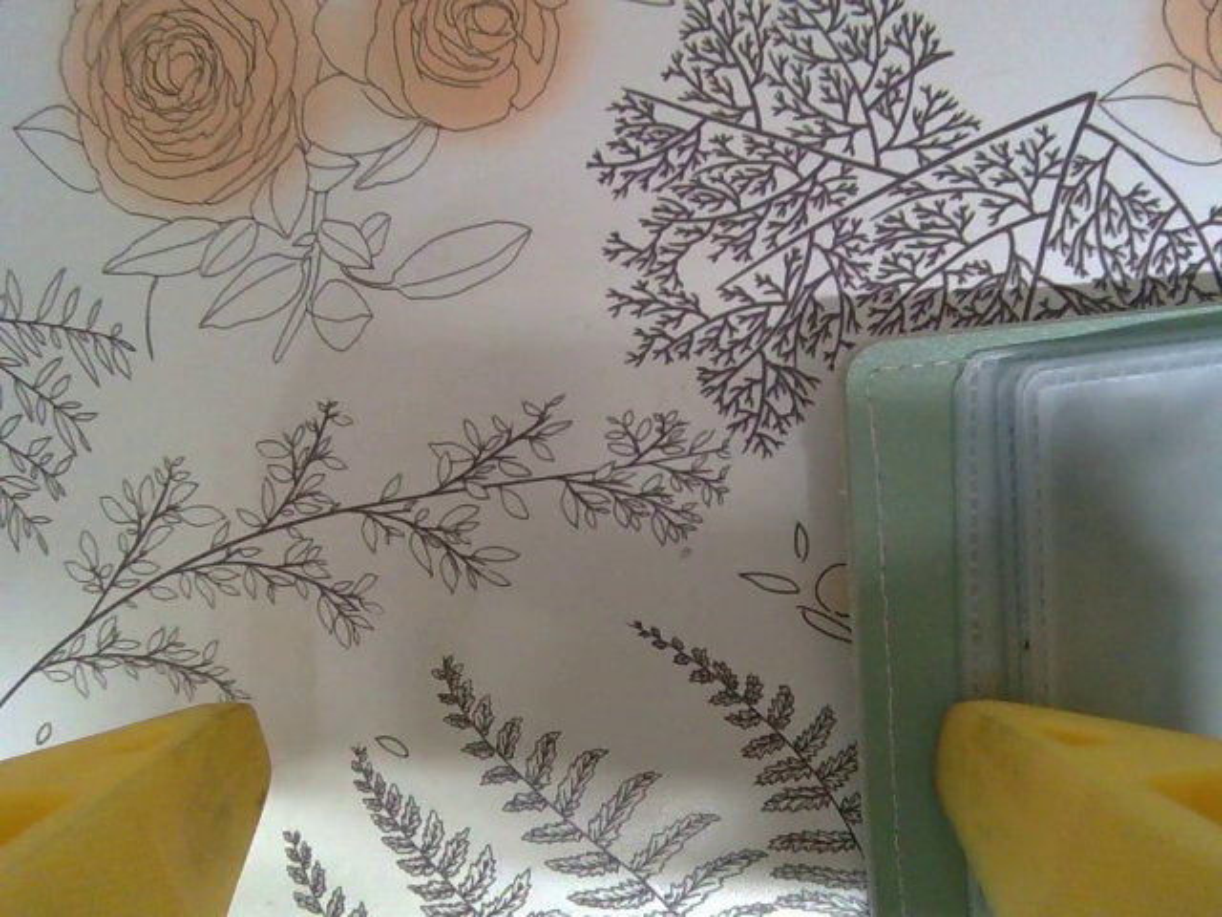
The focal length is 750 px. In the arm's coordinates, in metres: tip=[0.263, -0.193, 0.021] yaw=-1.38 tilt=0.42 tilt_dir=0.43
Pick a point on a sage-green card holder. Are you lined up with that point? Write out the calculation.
Sage-green card holder: at (1037, 486)
Going straight down, the gripper lands at: (638, 705)
Offset right in the picture ≈ 0.051 m
Offset up in the picture ≈ 0.030 m
Picture right, in the arm's axes = (cos(yaw), sin(yaw)) = (cos(-1.38), sin(-1.38)) = (0.190, -0.982)
Picture up, in the arm's axes = (-sin(yaw), cos(yaw)) = (0.982, 0.190)
Move = offset right × picture right + offset up × picture up = 0.051 × (0.190, -0.982) + 0.030 × (0.982, 0.190) = (0.039, -0.044) m
New position = tip + move = (0.263, -0.193) + (0.039, -0.044) = (0.302, -0.237) m
Length of the move = √(0.039² + (-0.044)²) = 0.059 m
Lined up (within 0.02 m)? 0.059 ≥ 0.02, so no
